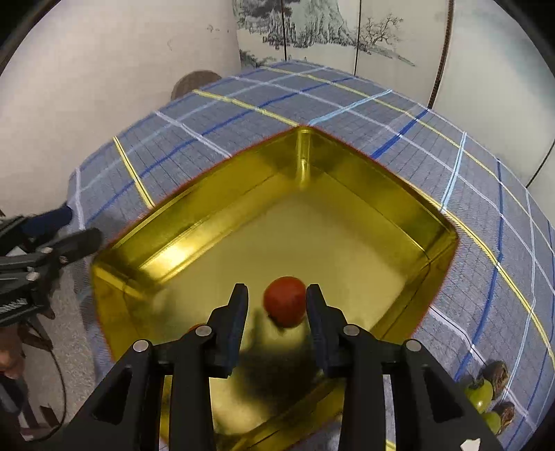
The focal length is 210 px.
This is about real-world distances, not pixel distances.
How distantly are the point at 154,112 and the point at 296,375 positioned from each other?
533 millimetres

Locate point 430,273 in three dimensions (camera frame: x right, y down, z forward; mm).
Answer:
(119, 29, 131)

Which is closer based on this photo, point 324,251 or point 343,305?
point 343,305

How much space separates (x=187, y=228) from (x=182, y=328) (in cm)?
8.7

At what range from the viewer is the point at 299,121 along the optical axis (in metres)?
0.278

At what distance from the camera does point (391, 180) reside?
15.0 centimetres

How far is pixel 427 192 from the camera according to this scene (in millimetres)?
200

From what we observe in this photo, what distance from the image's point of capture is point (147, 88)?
1016 millimetres

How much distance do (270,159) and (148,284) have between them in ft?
0.527

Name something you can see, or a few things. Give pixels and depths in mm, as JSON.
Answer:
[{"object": "red tomato", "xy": [284, 301], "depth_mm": 129}, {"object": "tray", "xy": [347, 187], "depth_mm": 196}]

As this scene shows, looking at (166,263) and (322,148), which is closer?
(166,263)

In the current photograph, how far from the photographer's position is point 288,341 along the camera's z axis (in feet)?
0.444

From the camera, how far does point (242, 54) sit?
3.964 ft

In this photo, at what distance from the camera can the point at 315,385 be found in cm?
11.7

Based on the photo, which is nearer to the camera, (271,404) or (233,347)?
(233,347)

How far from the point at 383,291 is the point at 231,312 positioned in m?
0.121

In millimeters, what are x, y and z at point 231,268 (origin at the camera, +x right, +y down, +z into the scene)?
(-36, 26, 166)

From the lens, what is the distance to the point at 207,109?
12.98 inches
